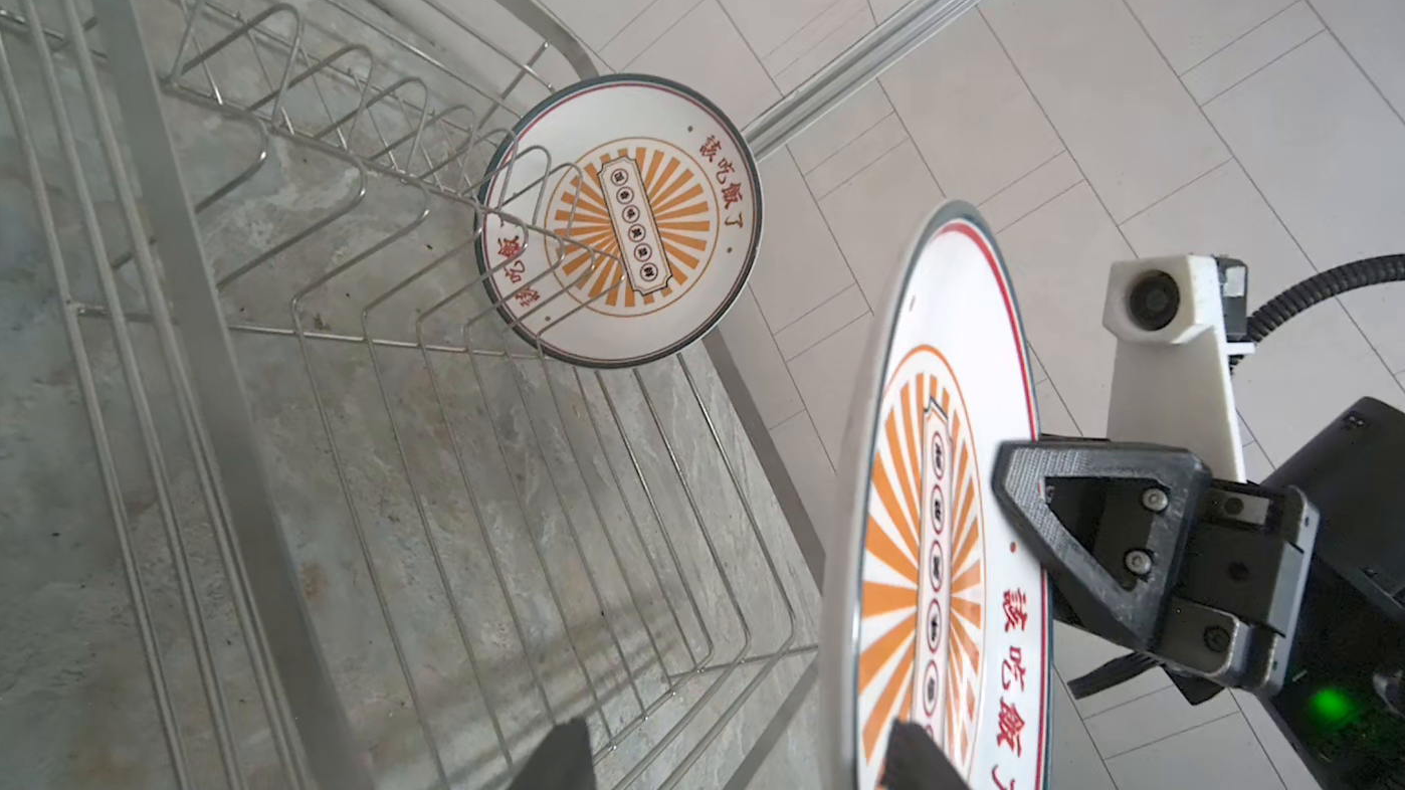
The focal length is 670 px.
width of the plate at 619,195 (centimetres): 17.7
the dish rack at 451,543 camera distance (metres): 0.316
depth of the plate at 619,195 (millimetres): 431
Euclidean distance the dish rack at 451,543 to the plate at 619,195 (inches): 8.7
